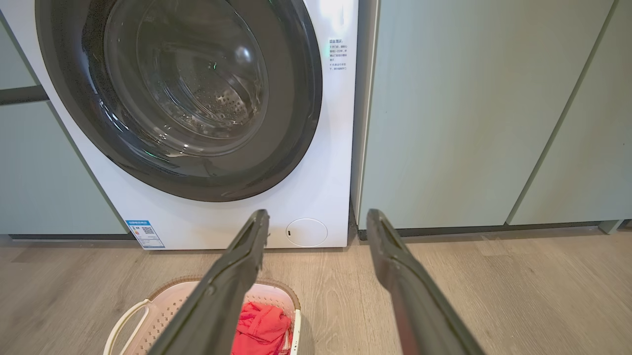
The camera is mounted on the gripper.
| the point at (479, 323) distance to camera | 52.9 centimetres. |
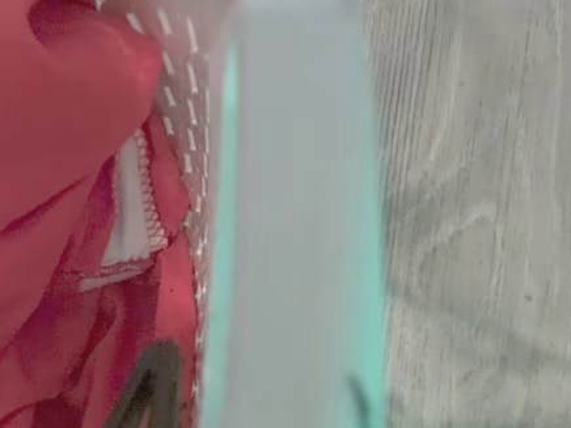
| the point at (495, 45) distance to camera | 23.6 centimetres. |
